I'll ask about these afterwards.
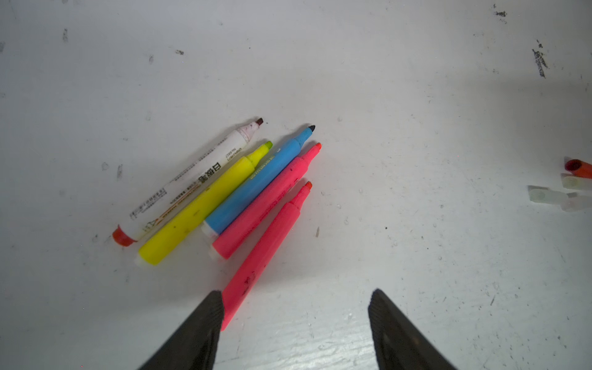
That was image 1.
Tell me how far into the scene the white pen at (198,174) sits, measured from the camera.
154 mm
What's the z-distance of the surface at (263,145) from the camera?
175 mm
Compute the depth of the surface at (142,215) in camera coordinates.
139 mm
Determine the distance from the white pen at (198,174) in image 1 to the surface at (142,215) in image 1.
43 mm
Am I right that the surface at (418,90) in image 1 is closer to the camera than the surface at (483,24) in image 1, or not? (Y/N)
Y
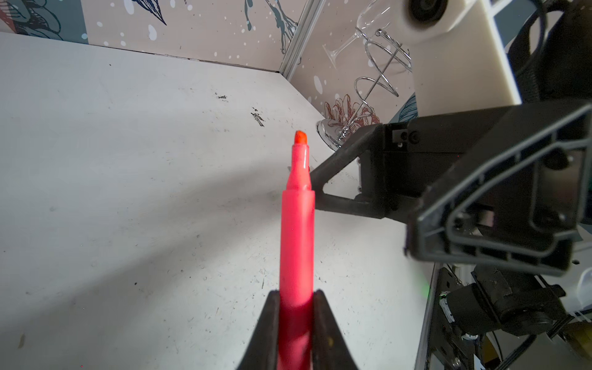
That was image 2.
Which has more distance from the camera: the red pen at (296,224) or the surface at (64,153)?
The surface at (64,153)
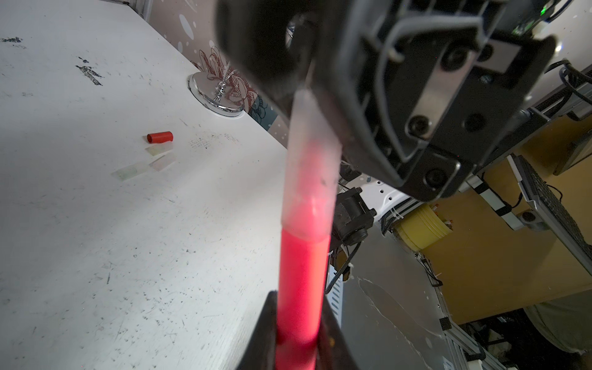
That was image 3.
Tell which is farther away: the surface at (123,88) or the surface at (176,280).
The surface at (123,88)
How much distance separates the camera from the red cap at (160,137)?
368 mm
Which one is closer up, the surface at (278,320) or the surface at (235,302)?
The surface at (278,320)
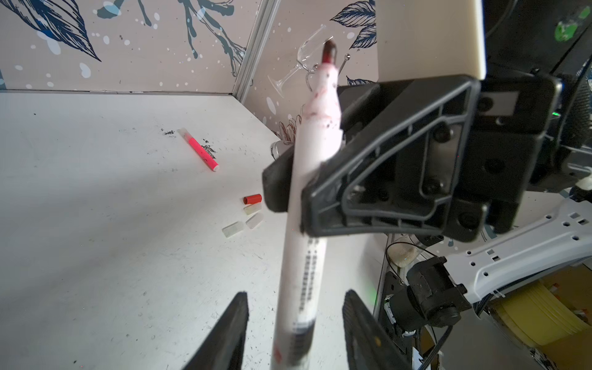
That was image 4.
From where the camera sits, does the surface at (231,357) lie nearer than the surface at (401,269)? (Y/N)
Y
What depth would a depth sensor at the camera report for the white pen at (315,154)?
65 mm
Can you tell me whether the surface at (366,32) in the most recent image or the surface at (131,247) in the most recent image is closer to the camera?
The surface at (131,247) in the most recent image
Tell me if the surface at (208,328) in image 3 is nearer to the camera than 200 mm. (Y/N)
N
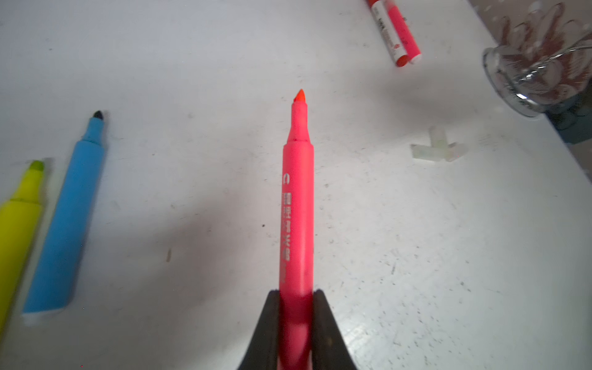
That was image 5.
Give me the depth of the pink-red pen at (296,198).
90 mm
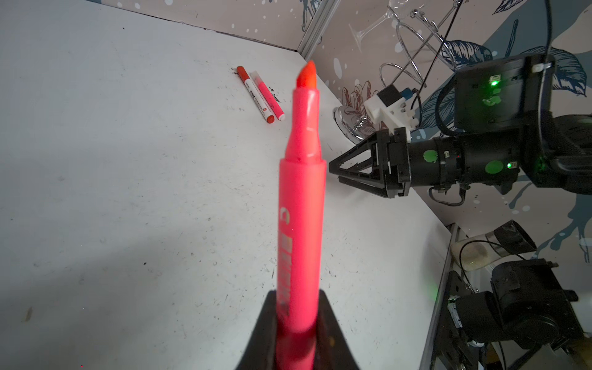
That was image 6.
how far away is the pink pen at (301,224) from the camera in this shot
61 mm
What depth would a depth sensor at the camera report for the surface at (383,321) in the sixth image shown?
290 mm
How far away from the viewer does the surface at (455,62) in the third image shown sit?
69 mm
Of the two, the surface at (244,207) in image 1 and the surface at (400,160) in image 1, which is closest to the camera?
The surface at (244,207) in image 1
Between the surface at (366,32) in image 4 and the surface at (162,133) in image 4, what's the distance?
566 mm
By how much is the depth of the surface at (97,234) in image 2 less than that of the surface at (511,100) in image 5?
167 mm
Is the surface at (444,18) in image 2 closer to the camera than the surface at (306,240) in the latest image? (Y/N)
N
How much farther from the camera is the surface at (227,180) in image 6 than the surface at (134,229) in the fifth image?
145 mm
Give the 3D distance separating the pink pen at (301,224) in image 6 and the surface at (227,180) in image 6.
244 mm
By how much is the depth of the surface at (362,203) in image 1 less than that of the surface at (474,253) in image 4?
144 mm
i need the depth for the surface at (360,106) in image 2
654 mm
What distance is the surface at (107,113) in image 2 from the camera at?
302 mm
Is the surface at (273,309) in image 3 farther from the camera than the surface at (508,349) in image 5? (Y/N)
N
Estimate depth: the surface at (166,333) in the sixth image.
173 mm
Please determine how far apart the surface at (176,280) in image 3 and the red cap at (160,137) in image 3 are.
232 mm
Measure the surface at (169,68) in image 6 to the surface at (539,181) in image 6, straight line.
507 mm
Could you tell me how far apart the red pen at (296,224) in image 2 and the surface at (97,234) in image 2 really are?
234 mm
